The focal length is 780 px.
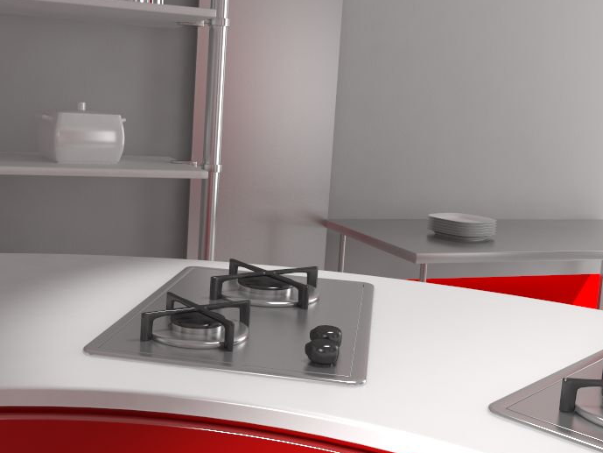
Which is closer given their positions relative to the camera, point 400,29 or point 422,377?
point 422,377

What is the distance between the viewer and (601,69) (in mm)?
3778

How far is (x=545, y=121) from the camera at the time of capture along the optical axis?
3.70 meters

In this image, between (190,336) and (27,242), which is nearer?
(190,336)

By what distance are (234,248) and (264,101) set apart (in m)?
0.60

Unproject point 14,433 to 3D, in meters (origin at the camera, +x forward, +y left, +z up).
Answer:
(0.72, 0.27, -0.19)

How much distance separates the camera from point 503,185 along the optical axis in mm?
3663

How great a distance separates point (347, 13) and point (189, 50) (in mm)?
696

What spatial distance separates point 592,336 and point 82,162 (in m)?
1.82

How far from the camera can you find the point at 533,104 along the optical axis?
3.65 metres

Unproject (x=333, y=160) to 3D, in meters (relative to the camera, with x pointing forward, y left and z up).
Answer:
(3.29, -0.13, 0.28)

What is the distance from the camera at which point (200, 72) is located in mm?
2925

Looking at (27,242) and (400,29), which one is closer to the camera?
(27,242)

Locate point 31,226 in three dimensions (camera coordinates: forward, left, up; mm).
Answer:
(2840, 1004, -1)

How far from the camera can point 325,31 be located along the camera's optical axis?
10.2 feet

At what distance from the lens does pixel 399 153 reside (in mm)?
3414

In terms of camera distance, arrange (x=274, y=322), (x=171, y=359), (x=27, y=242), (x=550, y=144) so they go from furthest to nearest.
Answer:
(x=550, y=144) > (x=27, y=242) > (x=274, y=322) > (x=171, y=359)

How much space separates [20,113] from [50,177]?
0.26m

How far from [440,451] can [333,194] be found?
2.67 meters

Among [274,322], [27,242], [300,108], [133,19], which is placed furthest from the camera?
[300,108]

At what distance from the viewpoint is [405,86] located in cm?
337

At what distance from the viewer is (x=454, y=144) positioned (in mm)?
3519

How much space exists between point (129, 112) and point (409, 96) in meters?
1.22
